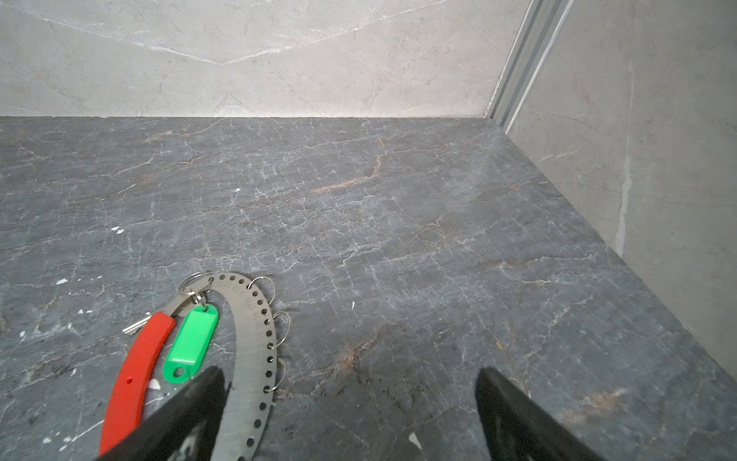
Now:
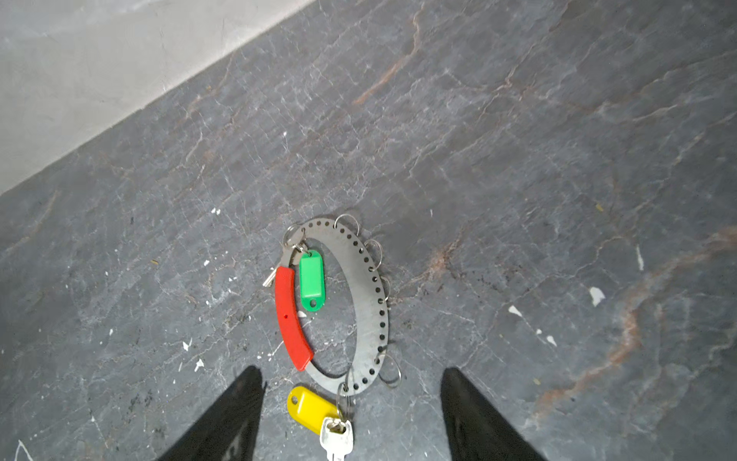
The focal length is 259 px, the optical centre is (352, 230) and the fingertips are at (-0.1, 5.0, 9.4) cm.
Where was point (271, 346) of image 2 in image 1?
[79, 425]
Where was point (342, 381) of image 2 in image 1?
out of view
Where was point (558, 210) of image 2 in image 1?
[466, 337]
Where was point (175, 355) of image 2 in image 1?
out of view
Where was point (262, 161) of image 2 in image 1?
[201, 202]
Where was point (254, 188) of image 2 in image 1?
[178, 223]
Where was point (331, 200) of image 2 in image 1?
[257, 261]
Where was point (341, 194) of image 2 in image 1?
[269, 259]
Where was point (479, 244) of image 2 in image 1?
[391, 351]
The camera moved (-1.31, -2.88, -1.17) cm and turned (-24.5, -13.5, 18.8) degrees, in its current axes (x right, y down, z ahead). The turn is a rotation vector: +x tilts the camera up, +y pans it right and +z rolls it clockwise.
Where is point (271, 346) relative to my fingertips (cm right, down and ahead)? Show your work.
In image 1: (79, 425)
Lens distortion: small, but non-square pixels can throw off triangulation
Estimated depth ≈ 22.4 cm
Right of the camera ≈ -7.0 cm
Down from the camera ≈ 9.3 cm
Offset = (right, down, depth) - fingertips = (-7.0, 9.3, 22.4) - (-0.1, 5.0, 9.4) = (-6.9, 4.3, 13.0) cm
Is that point where the fingertips would close? no
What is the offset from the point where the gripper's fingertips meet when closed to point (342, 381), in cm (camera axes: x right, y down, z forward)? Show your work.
In image 1: out of view, so can't triangulate
Estimated depth ≈ 19.7 cm
Right of the camera ≈ -0.7 cm
Down from the camera ≈ 10.8 cm
Offset = (right, down, depth) - fingertips = (-0.7, 10.8, 19.7) - (-0.1, 5.0, 9.4) = (-0.6, 5.8, 10.3) cm
Is that point where the fingertips would close? no
